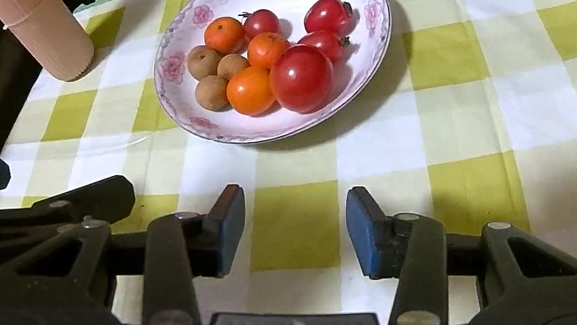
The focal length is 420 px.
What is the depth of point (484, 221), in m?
0.216
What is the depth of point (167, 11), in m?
0.410
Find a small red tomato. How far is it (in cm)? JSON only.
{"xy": [332, 15], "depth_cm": 30.1}
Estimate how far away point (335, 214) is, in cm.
24.8
